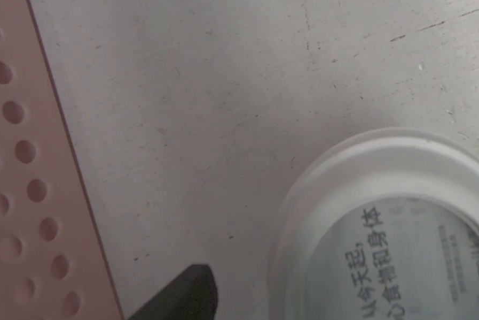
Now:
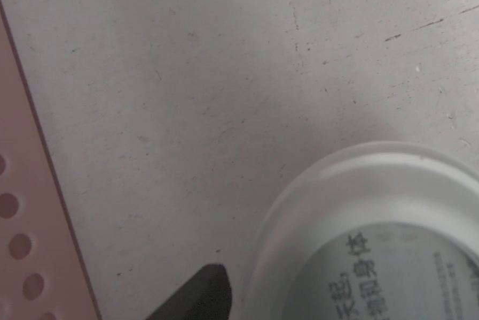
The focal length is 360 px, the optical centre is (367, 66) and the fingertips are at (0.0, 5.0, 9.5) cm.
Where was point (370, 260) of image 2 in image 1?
[382, 231]
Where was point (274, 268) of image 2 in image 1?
[297, 240]
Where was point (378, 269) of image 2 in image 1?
[389, 240]
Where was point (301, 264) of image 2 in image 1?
[320, 235]
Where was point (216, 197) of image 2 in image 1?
[229, 186]
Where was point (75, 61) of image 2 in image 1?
[99, 57]
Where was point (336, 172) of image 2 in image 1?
[352, 154]
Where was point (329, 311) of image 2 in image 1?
[345, 278]
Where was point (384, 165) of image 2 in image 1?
[394, 147]
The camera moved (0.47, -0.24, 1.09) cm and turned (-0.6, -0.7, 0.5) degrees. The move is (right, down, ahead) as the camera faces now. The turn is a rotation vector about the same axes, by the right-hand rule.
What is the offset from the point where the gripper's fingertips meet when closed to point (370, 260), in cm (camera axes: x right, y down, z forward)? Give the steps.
In image 1: (382, 231)
Lens distortion: small
Corrected for the turn = (382, 231) rotated by (0.6, 0.7, -0.5) degrees = (388, 226)
Disparity in y = 226 - 260 = -34 px
Pixels from centre = 226 - 66 = 160 px
Depth = (focal length · move down - pixels from centre · move ahead) / disparity = (360 · (-0.24) - 160 · 1.09) / (-34) = (-86.4 - 174.4) / (-34) = -260.8 / (-34) = 7.7 cm
Right of the camera ≈ 0.0 cm
Down from the camera ≈ 3.8 cm
From the fingertips = (right, down, depth) - fingertips = (0.0, 3.8, 7.7) - (0.0, 5.0, 9.5) = (0.0, -1.2, -1.8) cm
Would the fingertips close on that exact spot? no
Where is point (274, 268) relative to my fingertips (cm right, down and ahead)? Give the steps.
In image 1: (297, 240)
Lens distortion: small
Corrected for the turn = (297, 240) rotated by (0.6, 0.7, -0.5) degrees = (303, 236)
Disparity in y = 236 - 268 = -32 px
Pixels from centre = 236 - 66 = 170 px
Depth = (focal length · move down - pixels from centre · move ahead) / disparity = (360 · (-0.24) - 170 · 1.09) / (-32) = (-86.4 - 185.3) / (-32) = -271.7 / (-32) = 8.5 cm
Right of the camera ≈ -2.2 cm
Down from the camera ≈ 4.4 cm
From the fingertips = (right, down, depth) - fingertips = (-2.2, 4.4, 8.5) - (0.0, 5.0, 9.5) = (-2.2, -0.6, -1.0) cm
Would the fingertips close on that exact spot? maybe
